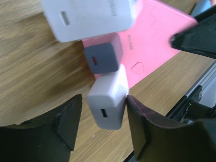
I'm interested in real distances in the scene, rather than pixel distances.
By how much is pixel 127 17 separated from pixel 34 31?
108 mm

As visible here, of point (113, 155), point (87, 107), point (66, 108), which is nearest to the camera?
point (66, 108)

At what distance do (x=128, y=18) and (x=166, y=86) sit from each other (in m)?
0.291

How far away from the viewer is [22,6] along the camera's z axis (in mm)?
124

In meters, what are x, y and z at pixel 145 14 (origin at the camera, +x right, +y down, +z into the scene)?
(0.033, -0.063, 0.120)

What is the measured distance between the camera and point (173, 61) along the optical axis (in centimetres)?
31.5

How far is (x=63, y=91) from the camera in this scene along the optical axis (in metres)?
0.172

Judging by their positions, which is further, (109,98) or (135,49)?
(135,49)

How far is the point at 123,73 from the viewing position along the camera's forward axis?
0.138 metres

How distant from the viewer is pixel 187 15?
116 mm

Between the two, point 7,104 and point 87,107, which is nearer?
point 7,104

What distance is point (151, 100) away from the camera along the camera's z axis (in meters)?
0.305

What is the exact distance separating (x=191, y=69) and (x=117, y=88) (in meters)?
0.366

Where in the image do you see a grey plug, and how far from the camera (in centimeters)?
(103, 58), 11.6 centimeters

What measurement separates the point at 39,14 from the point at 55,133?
12.0 centimetres

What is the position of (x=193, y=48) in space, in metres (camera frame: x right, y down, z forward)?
(0.077, -0.031, 0.119)

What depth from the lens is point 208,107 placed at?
1.285 ft

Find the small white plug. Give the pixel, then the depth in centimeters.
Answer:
(107,101), 10.6 centimeters

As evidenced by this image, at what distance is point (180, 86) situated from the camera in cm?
37.6

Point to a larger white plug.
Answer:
(87, 17)
